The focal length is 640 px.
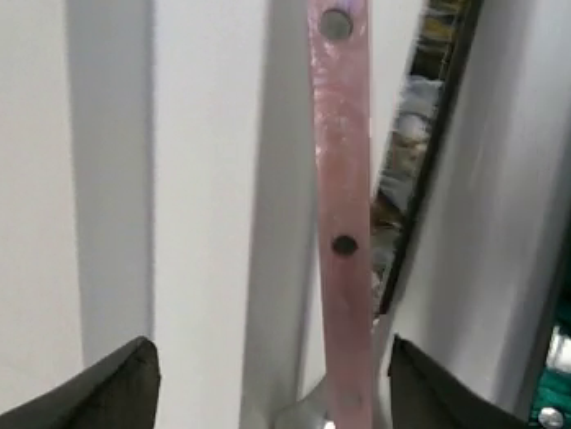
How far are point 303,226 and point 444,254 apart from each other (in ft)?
0.163

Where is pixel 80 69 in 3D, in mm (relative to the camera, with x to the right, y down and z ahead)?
(-68, -48, 222)

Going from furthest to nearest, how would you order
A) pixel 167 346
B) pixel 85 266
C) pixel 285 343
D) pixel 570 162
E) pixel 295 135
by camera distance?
pixel 167 346
pixel 85 266
pixel 285 343
pixel 295 135
pixel 570 162

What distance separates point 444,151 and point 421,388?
8.4cm

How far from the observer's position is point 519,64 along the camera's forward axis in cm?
16.1

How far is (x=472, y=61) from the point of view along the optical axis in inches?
6.61

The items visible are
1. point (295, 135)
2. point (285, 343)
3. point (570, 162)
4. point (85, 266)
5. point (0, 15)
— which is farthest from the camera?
point (0, 15)

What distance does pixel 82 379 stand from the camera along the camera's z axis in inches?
4.54

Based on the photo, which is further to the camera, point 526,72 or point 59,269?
point 59,269

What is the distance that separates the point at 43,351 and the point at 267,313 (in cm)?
18.9

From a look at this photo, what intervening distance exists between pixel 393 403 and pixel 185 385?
15.4 centimetres

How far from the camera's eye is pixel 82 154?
0.230 metres

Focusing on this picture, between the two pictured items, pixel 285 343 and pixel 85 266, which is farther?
pixel 85 266

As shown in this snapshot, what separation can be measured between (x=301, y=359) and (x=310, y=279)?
0.032 metres

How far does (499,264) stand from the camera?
0.567ft

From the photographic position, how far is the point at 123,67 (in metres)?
0.235

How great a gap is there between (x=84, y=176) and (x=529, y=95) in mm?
151

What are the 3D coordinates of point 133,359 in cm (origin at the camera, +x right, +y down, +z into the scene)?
(-3.1, 2.9, 12.7)

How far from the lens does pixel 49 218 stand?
31.0 centimetres

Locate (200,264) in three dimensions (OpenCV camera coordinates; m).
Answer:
(-0.033, 0.020, 0.251)

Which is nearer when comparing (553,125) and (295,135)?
(553,125)

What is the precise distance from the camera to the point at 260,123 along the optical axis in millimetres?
181

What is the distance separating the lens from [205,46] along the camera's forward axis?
0.225 meters
